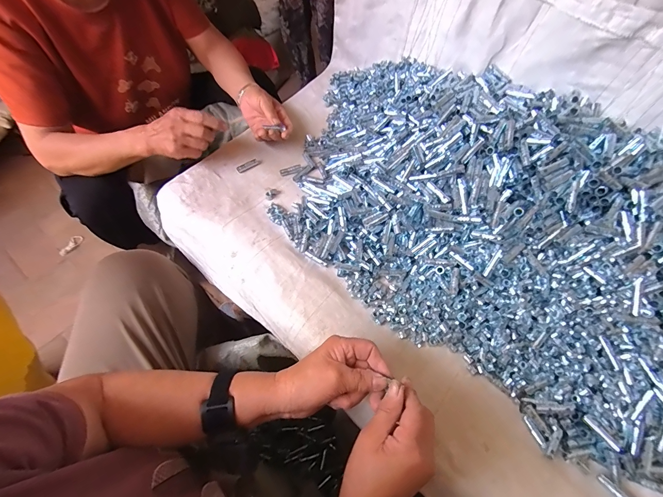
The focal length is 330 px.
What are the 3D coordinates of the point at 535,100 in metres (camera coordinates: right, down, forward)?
(0.305, -0.220, 0.485)

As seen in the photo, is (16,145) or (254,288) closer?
(254,288)

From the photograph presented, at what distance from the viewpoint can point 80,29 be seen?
1.801 feet

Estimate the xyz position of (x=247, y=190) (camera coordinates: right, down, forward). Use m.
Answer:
(-0.153, -0.106, 0.593)

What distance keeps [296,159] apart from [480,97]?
0.328m

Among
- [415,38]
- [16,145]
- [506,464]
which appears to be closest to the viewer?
[506,464]

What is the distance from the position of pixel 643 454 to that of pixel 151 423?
0.564 meters

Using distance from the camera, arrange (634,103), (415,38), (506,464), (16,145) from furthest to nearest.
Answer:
(16,145) → (415,38) → (634,103) → (506,464)

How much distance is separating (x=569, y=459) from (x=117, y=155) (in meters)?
0.799

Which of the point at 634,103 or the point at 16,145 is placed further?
the point at 16,145

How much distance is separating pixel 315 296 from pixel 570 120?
0.439m

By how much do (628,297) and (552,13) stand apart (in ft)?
1.296

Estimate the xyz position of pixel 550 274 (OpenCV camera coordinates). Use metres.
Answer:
(0.296, 0.035, 0.441)

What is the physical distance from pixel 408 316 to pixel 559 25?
1.513 ft

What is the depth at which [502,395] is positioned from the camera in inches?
17.20

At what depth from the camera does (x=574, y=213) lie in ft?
1.448

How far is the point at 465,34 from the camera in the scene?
0.540m

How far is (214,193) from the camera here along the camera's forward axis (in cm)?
57.6

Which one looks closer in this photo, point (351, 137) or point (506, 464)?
point (506, 464)

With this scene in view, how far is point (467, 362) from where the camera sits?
45.8 centimetres

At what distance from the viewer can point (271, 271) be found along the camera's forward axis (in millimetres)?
502

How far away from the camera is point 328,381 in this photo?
0.343 metres

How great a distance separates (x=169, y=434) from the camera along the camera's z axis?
339 mm
